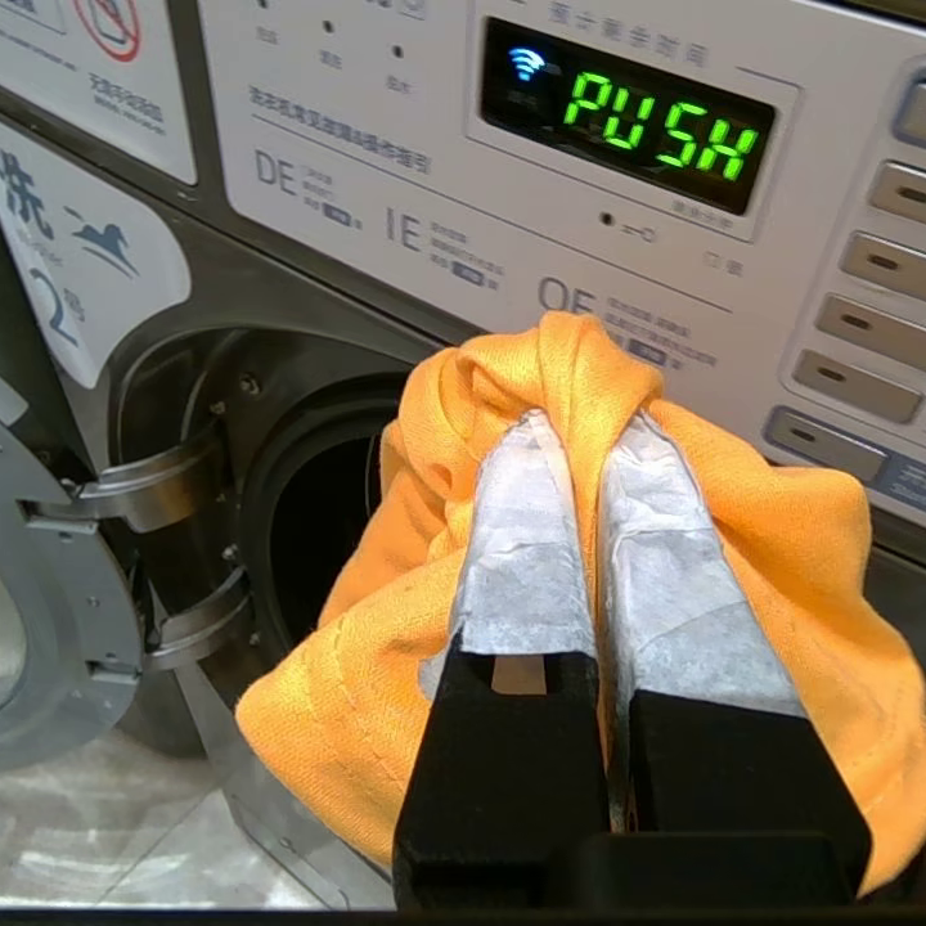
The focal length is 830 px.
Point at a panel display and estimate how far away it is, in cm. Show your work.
Pixel: (661, 122)
Opposite edges: (600, 163), (634, 62)
Size in pixels = √((634 - 600)² + (163 - 62)²) = 107 px
Real size ≈ 2.3 cm
Distance from the camera = focal length × real size / size in pixels = 830 × 2.3 / 107 = 17.8 cm
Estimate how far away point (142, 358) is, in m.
0.41
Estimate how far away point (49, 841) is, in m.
0.94
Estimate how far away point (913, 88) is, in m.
0.15
